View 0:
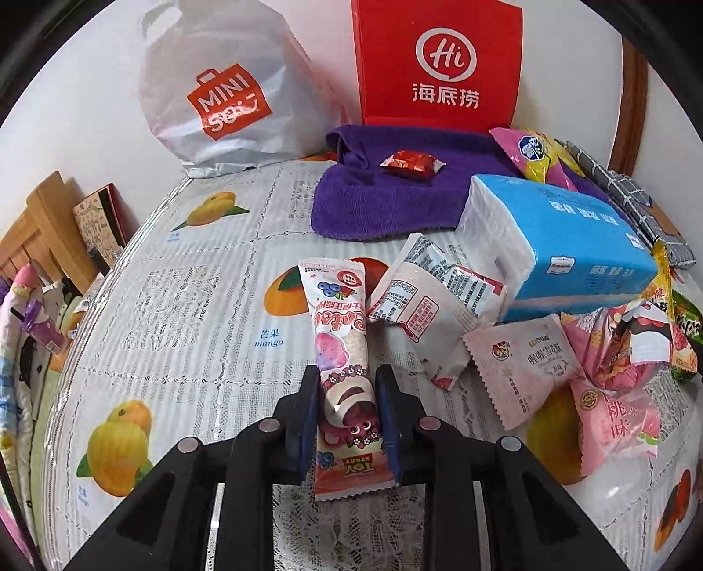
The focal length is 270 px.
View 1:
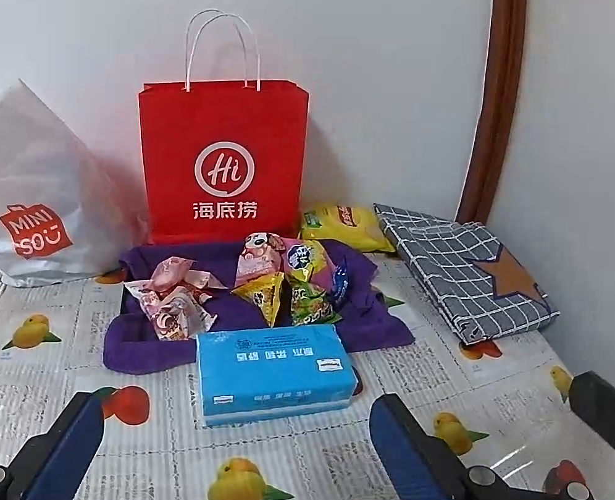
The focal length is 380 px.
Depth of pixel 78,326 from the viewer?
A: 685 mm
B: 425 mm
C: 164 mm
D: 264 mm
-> B
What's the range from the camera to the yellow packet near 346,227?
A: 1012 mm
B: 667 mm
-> B
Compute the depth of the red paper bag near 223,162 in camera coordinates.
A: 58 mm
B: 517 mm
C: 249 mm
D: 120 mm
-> B
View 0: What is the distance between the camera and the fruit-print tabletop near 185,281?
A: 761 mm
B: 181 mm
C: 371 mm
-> B
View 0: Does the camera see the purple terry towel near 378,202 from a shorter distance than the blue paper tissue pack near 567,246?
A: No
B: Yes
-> A
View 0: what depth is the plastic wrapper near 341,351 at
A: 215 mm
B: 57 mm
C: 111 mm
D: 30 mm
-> C
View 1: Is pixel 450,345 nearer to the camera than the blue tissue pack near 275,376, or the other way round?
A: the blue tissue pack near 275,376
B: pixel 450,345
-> A
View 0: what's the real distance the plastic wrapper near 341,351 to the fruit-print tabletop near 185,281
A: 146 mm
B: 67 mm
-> A
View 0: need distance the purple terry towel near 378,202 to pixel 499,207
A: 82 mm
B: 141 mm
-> A
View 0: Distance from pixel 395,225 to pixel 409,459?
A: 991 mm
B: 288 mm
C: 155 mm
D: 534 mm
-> C
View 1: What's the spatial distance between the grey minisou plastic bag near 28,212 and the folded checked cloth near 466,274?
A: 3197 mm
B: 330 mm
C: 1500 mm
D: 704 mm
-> D
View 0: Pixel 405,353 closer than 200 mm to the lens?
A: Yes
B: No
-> A
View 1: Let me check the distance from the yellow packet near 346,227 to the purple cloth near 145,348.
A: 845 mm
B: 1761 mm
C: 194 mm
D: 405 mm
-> D
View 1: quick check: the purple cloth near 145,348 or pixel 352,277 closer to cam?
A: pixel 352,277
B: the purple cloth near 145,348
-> B
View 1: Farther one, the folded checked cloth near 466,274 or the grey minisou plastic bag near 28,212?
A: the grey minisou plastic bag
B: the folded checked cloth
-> B
